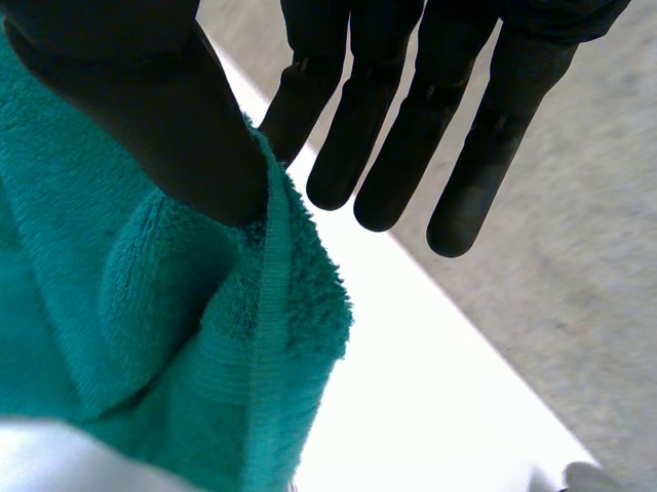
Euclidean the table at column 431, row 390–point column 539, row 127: 16.4 inches
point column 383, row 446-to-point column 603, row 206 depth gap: 7.9 inches
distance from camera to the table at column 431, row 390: 18.9 inches
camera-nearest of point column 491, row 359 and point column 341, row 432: point column 341, row 432
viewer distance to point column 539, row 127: 23.6 inches
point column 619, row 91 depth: 21.4 inches
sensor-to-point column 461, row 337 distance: 25.0 inches
